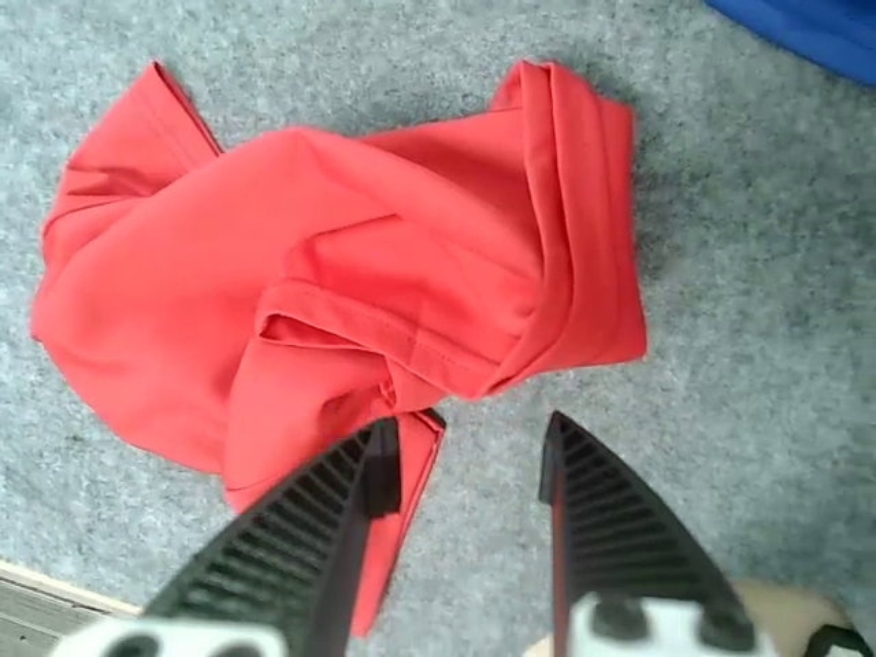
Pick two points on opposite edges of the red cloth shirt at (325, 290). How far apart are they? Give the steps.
Actual size ≈ 19.4 cm
Edge pixels: (180, 462), (519, 62)
Apparent size = √((519 − 180)² + (462 − 62)²) = 524 px
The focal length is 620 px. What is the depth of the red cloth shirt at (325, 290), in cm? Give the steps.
Depth = focal length × actual size ÷ apparent size = 620 × 19.4 ÷ 524 = 23.0 cm
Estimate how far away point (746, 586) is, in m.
0.24
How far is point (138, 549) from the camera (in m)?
0.30
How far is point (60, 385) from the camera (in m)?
0.30
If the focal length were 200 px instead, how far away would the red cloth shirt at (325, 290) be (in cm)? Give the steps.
Depth = focal length × actual size ÷ apparent size = 200 × 19.4 ÷ 524 = 7.4 cm
